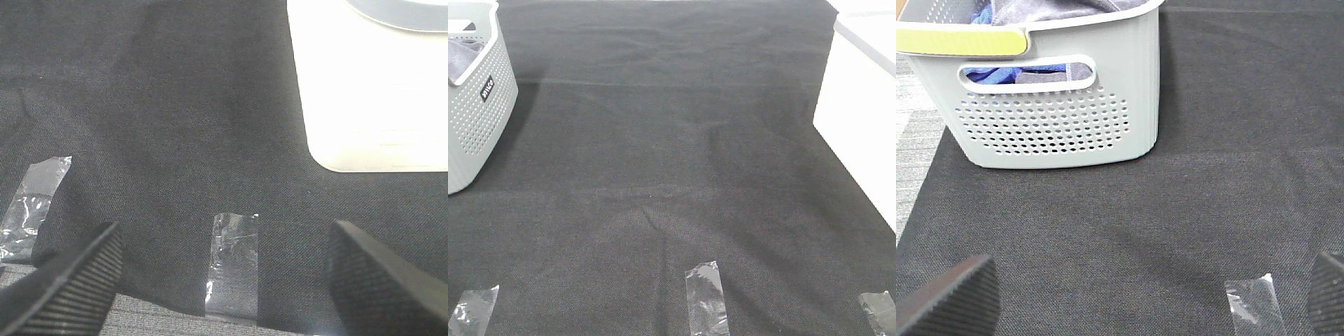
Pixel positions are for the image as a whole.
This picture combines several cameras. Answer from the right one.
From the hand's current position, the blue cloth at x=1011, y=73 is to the left.
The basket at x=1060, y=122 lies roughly 12.4 inches from the fingertips.
